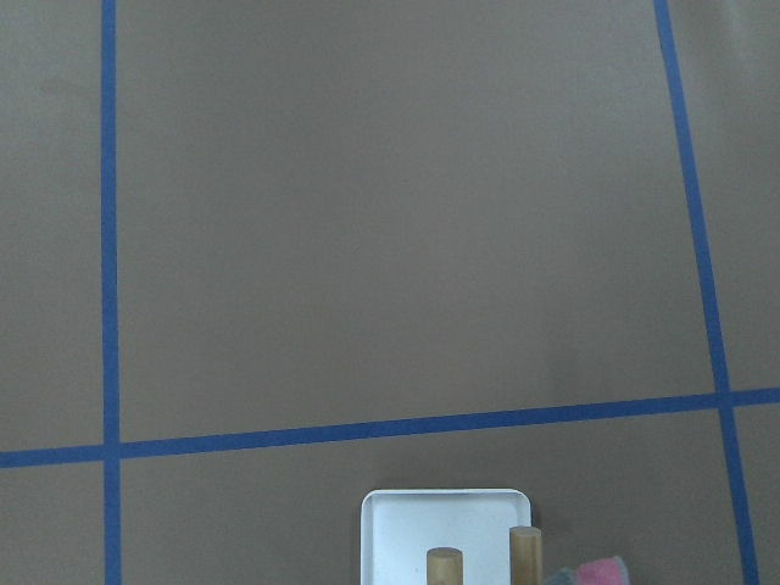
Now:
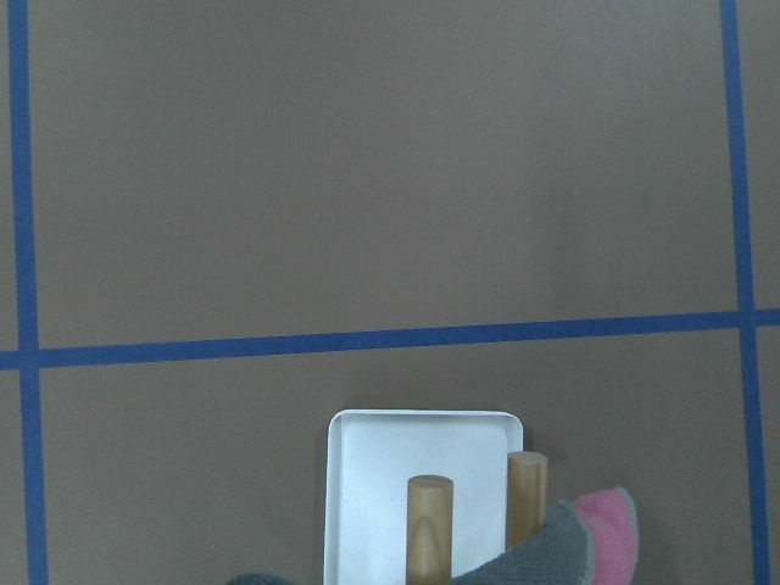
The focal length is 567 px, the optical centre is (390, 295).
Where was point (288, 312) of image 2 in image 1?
[325, 406]
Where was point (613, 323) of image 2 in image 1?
[605, 407]
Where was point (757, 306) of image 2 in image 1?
[732, 388]
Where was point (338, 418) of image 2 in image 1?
[369, 498]
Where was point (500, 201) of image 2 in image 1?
[500, 306]
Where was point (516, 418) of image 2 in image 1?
[523, 495]
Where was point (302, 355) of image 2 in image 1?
[338, 442]
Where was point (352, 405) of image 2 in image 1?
[381, 486]
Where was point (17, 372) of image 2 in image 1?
[102, 463]
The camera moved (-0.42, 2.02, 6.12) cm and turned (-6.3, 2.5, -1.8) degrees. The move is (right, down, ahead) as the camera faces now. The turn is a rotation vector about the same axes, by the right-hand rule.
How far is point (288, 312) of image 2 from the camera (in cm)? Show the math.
In image 1: (325, 406)
Lens distortion: small
Corrected for the turn = (325, 406) rotated by (6.3, -2.5, 1.8) degrees = (298, 340)
Shift in y = 340 - 312 = 28 px
Pixels from centre = 340 - 295 = 45 px
Depth = (focal length × move down - pixels from centre × move ahead) / shift = (567 × 2.02 - 45 × 6.12) / 28 = (1145.34 - 275.4) / 28 = 869.94 / 28 = 31.1 cm
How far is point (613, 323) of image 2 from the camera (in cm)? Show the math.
In image 1: (605, 407)
Lens distortion: small
Corrected for the turn = (605, 407) rotated by (6.3, -2.5, 1.8) degrees = (571, 348)
Shift in x = 571 - 613 = -42 px
Pixels from centre = 571 - 390 = 181 px
Depth = (focal length × move right - pixels from centre × move ahead) / shift = (567 × (-0.42) - 181 × 6.12) / (-42) = (-238.14 - 1107.72) / (-42) = -1345.86 / (-42) = 32.0 cm
